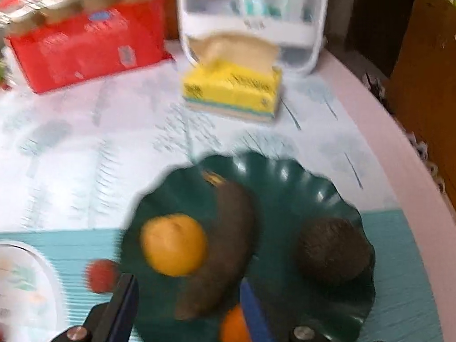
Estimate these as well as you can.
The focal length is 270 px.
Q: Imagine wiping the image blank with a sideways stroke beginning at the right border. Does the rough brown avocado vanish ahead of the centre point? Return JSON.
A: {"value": "yes"}
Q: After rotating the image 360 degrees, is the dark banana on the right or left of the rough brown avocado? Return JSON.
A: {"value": "left"}
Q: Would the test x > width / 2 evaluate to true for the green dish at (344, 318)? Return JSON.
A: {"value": "yes"}
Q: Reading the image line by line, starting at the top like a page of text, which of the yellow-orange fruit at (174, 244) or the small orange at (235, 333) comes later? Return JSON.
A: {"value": "the small orange"}
